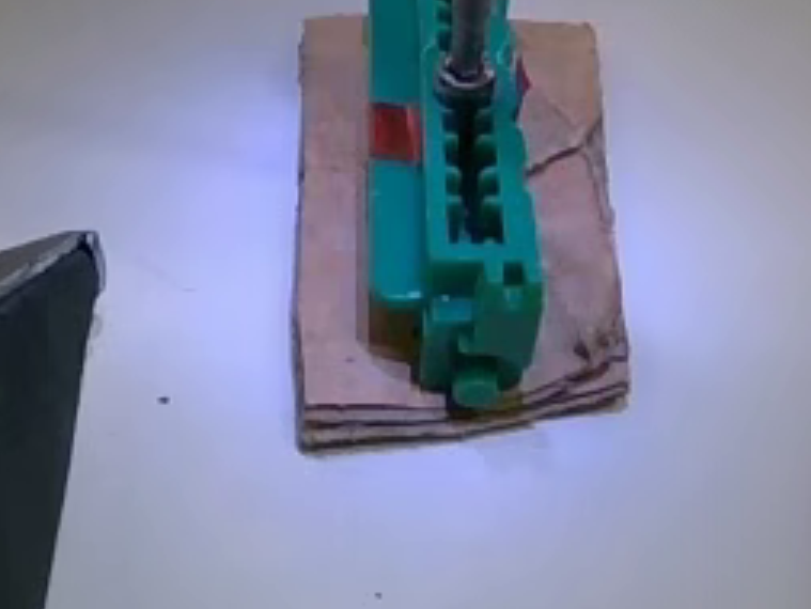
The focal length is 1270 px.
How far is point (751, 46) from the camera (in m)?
0.134
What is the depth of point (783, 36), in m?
0.135
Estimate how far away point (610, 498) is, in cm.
9.8
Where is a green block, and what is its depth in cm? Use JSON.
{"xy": [456, 270], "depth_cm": 9.7}
